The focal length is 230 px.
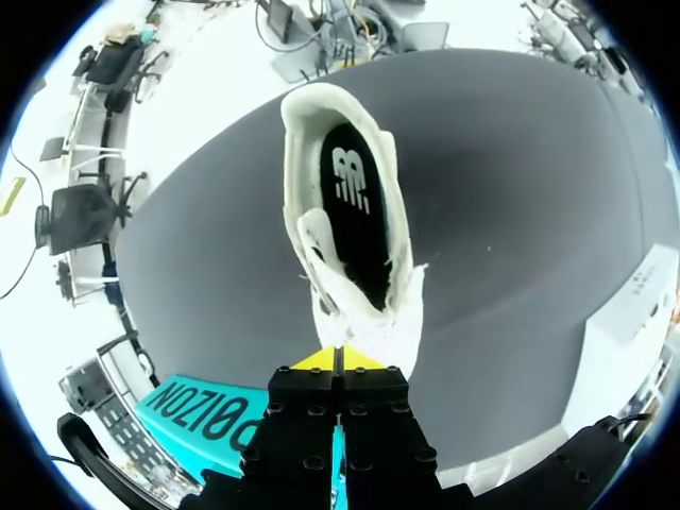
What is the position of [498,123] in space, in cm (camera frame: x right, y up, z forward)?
(17.6, 15.5, 17.0)

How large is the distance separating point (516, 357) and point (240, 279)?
0.39m

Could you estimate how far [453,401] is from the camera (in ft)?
0.80

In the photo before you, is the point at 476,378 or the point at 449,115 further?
the point at 476,378

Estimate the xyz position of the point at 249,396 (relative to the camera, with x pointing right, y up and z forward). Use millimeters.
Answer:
(-148, -216, 289)

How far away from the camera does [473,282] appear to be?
8.35 inches

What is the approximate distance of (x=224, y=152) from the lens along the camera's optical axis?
0.811 ft

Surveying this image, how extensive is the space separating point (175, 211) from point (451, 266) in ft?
1.31

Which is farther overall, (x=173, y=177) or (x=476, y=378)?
(x=173, y=177)

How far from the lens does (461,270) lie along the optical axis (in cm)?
21.3

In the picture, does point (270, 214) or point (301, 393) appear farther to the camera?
point (270, 214)

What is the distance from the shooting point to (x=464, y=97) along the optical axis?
17.3cm

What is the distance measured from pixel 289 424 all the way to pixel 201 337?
349 mm

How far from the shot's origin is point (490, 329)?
0.22m

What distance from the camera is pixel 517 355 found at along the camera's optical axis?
0.21m

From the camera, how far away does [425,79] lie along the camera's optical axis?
17.8 cm

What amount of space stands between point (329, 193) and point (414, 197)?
3.40 inches

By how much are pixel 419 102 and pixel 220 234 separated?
292mm

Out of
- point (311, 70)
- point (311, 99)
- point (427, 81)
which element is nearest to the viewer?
point (311, 99)

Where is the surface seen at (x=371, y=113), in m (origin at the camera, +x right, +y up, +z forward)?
(0.031, 0.159, 0.202)

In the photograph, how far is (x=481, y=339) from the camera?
0.22 meters

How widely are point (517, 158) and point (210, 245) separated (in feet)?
1.33

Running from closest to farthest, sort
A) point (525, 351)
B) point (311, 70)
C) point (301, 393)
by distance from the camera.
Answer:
point (301, 393) < point (525, 351) < point (311, 70)
